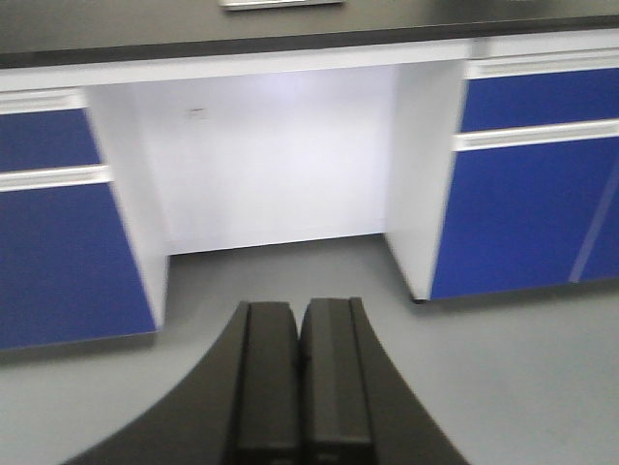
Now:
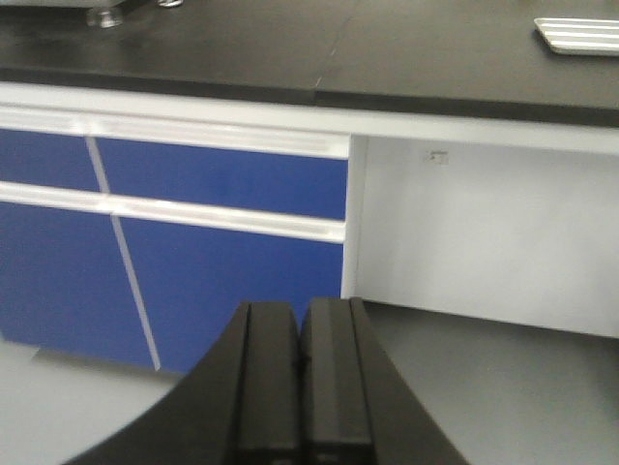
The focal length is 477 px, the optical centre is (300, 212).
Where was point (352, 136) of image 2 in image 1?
[86, 88]
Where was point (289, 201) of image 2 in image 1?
[50, 155]
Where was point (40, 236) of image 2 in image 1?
out of view
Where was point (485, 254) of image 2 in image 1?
[262, 189]
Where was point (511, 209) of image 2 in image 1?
[268, 147]
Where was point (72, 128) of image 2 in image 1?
out of view
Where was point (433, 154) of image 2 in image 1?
[193, 111]
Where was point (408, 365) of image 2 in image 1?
[222, 296]
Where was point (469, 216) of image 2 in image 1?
[240, 159]
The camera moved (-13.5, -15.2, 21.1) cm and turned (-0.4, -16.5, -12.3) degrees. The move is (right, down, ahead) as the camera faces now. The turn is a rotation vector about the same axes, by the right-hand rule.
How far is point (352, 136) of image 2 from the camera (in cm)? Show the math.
Same point in image 1: (86, 88)
Lens distortion: small
Corrected for the turn = (86, 88) rotated by (0.4, 16.5, 12.3) degrees = (263, 68)
Parallax in x = 263 - 352 = -89 px
Pixels from centre = 263 - 300 = -37 px
Depth = (focal length · move right - pixels from centre · move ahead) / parallax = (477 · (-13.5) - (-37) · 21.1) / (-89) = (-6439.5 - (-780.7)) / (-89) = -5658.8 / (-89) = 63.6 cm
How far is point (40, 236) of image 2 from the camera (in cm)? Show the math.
Same point in image 1: out of view, so can't triangulate
Estimated depth ≈ 89.4 cm
